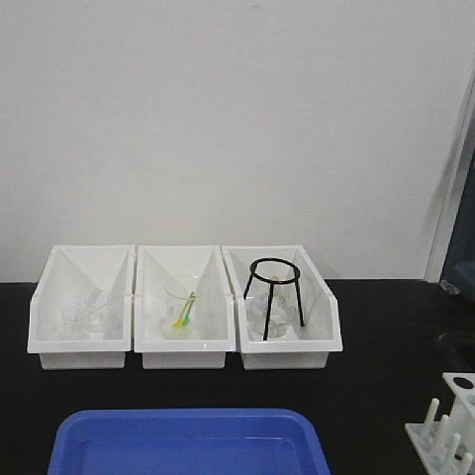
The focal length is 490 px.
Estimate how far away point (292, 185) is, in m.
0.94
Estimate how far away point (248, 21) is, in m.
0.82
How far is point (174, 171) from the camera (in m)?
0.92
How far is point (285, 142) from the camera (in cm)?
90.1
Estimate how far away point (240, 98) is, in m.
0.87
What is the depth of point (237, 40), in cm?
83.2
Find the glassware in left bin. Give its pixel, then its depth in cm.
(79, 320), 87.6 cm
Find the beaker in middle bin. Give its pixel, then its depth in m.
(181, 300), 0.937 m
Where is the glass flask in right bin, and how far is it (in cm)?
(282, 322), 85.0 cm
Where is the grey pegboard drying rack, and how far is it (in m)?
(465, 269), 0.967 m
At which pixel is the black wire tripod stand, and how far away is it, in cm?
(264, 259), 91.5 cm
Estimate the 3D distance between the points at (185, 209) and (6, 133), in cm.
36.2
